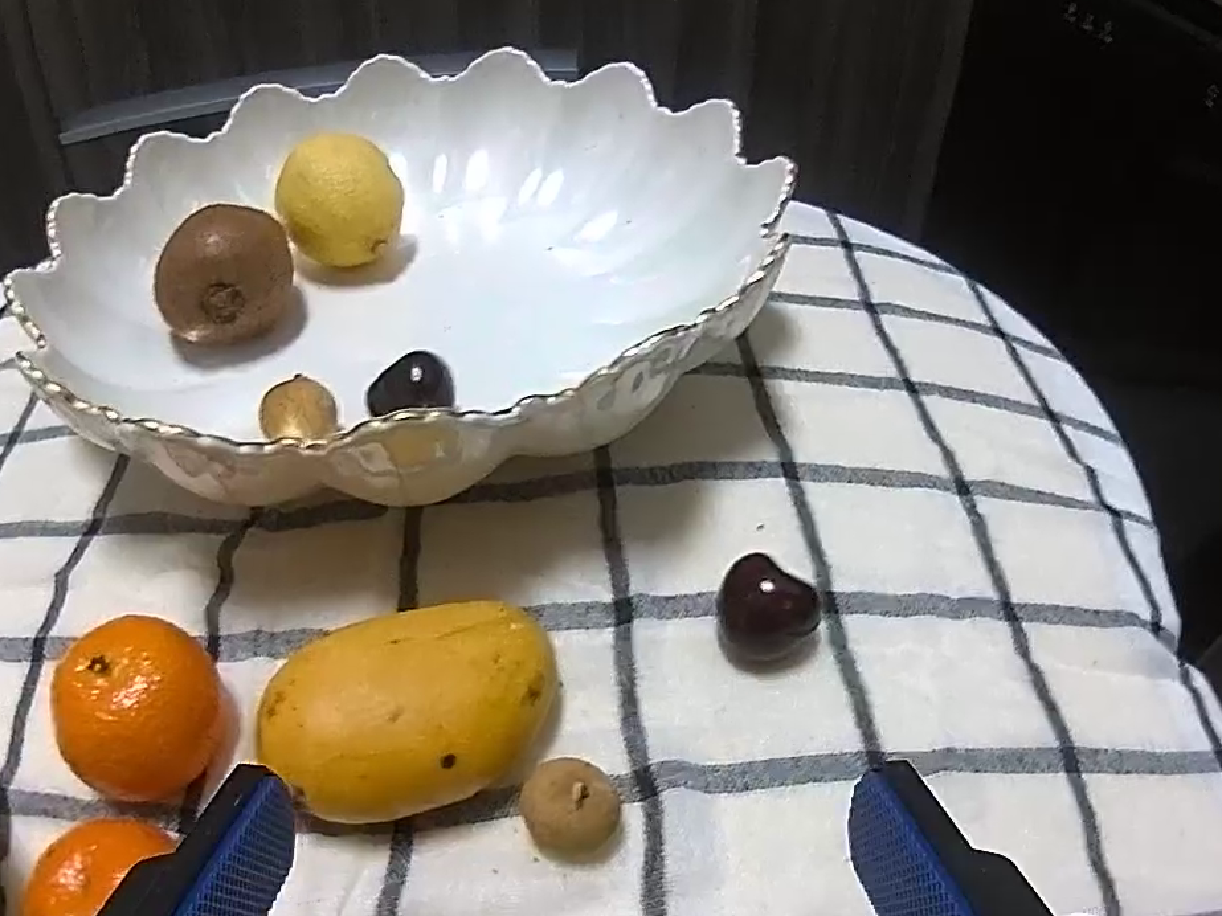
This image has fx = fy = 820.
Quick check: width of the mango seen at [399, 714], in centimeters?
about 4.6cm

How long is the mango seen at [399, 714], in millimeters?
about 72mm

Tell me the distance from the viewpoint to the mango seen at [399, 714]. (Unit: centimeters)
about 17.2cm

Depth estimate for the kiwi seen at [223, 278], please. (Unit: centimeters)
about 26.5cm

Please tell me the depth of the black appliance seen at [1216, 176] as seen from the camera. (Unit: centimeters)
about 37.6cm

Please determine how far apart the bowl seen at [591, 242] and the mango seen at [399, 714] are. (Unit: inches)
about 9.5in

